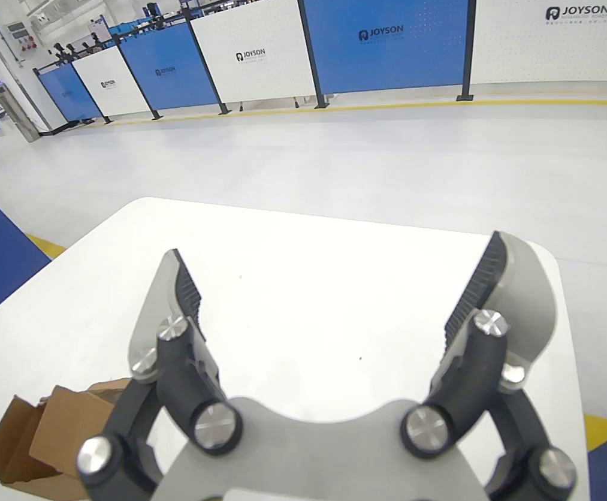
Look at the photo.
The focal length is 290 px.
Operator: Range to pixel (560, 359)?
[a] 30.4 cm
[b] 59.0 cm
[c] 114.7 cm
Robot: a
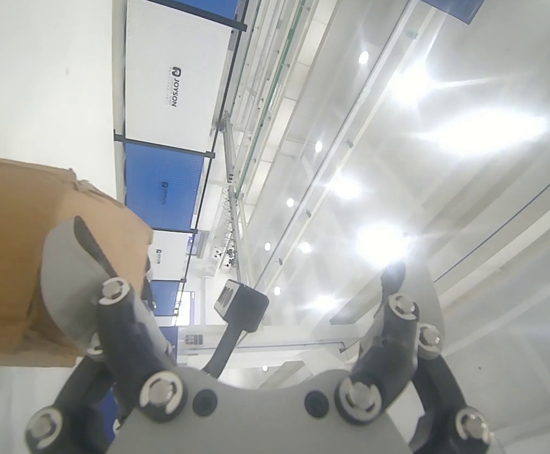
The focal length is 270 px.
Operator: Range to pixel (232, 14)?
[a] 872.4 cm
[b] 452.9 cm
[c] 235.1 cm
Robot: c
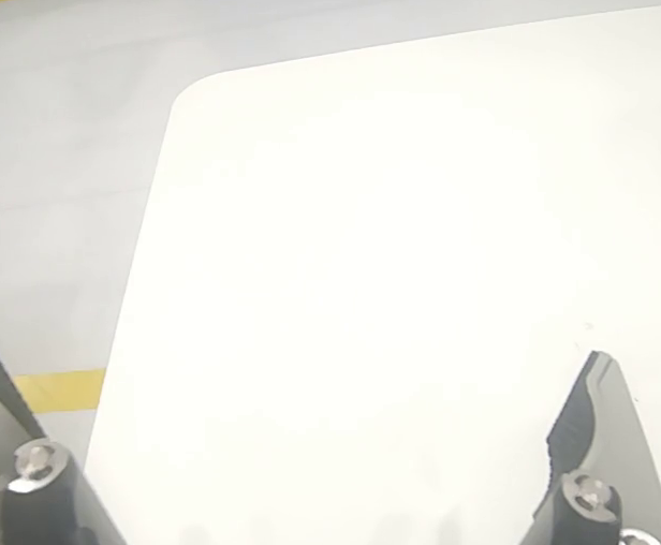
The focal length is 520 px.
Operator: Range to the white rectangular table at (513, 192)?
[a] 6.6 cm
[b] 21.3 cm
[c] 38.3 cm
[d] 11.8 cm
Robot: c
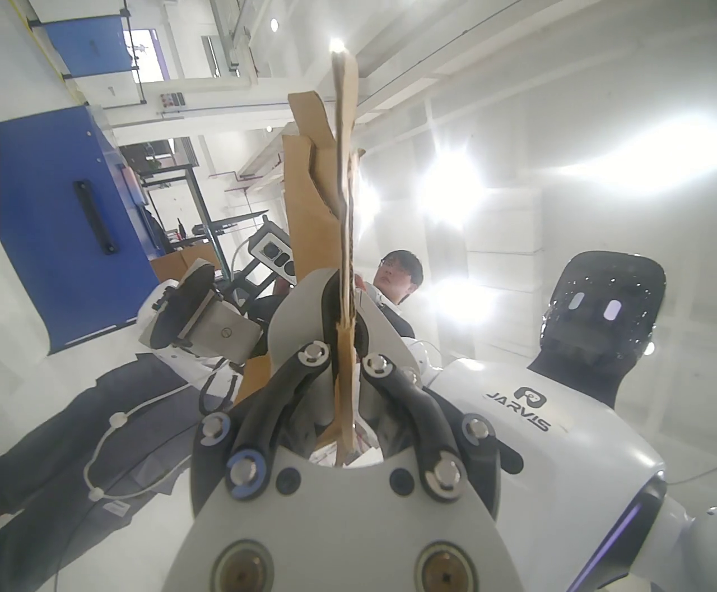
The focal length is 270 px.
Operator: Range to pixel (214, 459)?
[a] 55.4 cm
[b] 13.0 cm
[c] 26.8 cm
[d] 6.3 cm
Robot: d
